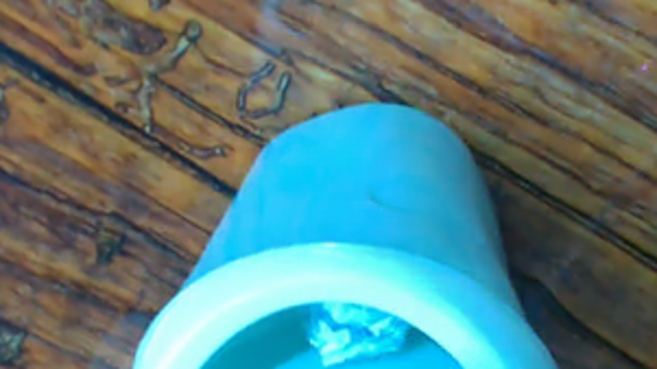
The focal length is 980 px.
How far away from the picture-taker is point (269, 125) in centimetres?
40.0

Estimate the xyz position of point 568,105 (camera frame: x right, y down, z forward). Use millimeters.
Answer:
(93, -30, 385)

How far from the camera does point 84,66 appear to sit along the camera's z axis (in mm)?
399

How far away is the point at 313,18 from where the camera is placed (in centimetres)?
38.1

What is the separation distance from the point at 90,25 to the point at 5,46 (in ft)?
0.123

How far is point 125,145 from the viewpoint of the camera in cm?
41.1

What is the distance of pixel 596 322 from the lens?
422 millimetres

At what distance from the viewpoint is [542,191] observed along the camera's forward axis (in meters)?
0.401

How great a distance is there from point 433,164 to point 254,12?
0.371ft

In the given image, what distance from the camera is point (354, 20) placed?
1.246ft

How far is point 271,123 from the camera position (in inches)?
15.76

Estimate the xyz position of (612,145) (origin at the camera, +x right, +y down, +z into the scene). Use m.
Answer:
(0.111, -0.015, 0.389)

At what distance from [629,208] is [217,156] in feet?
0.556

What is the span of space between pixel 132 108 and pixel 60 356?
5.24 inches

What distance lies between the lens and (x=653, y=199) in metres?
0.397

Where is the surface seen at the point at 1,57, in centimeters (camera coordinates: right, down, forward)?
(-13.3, -5.1, 40.1)

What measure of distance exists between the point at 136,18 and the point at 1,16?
0.055m
